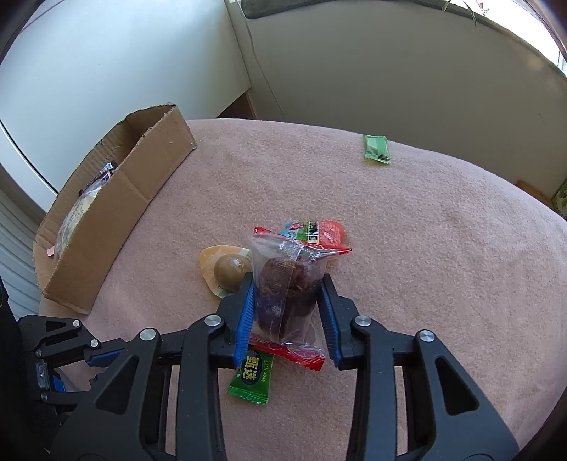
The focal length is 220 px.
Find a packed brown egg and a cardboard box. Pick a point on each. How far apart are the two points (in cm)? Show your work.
Packed brown egg: pixel (229, 270), depth ~ 13.7 cm
Cardboard box: pixel (117, 209), depth ~ 16.7 cm
Difference in the image plane ~ 13.4 cm
Depth difference = 16.7 - 13.7 = 3.0 cm
Distance = sqrt(difference in the image plane**2 + depth difference**2) = sqrt(13.4**2 + 3.0**2) = 13.7 cm
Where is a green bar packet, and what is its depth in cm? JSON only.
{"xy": [252, 376], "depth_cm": 10.4}
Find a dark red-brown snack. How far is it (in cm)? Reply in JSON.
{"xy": [287, 287], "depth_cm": 9.6}
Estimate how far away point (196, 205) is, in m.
0.191
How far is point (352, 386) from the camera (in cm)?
9.7
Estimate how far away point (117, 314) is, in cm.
14.2
